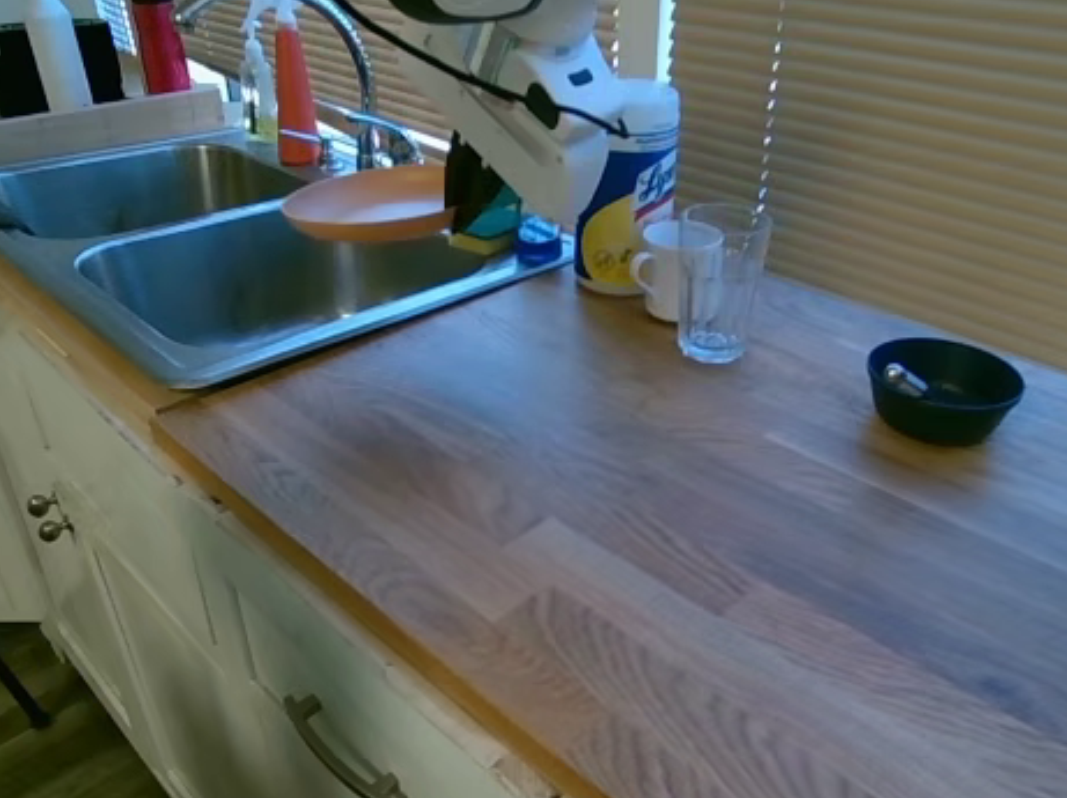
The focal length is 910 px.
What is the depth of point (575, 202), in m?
0.671
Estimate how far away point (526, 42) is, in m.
0.601
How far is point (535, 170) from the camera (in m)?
0.672
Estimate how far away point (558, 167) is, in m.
0.647
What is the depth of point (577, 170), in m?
0.644
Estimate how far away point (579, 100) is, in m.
0.620
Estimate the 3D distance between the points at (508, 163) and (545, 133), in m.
0.061
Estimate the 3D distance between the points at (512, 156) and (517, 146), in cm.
1.0
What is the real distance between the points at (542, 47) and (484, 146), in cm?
11.2
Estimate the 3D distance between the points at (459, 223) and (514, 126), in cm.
12.7
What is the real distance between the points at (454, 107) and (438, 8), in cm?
17.6
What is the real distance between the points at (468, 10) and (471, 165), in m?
0.201
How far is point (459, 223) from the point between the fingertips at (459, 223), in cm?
2.0
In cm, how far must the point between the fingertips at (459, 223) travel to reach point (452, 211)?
2.1
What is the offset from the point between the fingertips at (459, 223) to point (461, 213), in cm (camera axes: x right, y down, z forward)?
0.5, -0.2, -2.7
